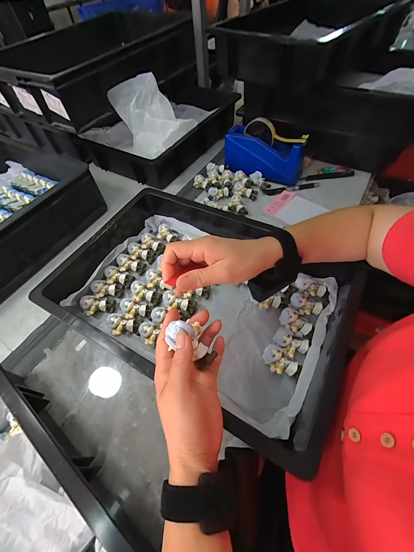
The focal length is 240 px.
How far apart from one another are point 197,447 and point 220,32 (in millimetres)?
726

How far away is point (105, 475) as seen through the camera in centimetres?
30.9

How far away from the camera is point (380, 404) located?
22.5cm

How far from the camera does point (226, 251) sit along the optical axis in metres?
0.26

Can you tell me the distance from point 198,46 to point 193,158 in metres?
0.32

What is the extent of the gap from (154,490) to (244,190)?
573mm

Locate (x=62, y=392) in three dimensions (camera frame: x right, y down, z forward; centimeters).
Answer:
(-22.8, 18.3, 37.5)

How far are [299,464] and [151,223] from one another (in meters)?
0.48

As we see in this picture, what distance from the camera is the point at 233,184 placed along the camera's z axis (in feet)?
2.02

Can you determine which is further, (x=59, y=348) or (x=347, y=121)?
(x=347, y=121)

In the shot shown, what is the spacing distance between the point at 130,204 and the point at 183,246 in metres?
0.29

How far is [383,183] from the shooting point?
1.891 ft

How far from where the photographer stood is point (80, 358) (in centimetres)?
40.6

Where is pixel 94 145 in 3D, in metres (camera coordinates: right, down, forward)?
(-0.303, -0.351, 0.643)

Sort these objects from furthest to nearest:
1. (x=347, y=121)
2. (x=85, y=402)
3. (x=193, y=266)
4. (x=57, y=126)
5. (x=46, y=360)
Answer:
(x=57, y=126) → (x=347, y=121) → (x=46, y=360) → (x=85, y=402) → (x=193, y=266)

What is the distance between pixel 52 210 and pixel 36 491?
0.46 meters

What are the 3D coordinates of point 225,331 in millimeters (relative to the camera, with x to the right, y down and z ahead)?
(31, 95, 403)

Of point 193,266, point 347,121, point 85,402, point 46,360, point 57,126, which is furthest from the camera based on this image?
point 57,126

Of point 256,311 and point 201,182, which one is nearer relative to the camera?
point 256,311

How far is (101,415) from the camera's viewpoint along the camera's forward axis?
1.158 feet

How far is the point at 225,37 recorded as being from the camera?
19.70 inches

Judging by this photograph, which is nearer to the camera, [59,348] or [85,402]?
[85,402]

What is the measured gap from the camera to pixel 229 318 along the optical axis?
0.42 meters
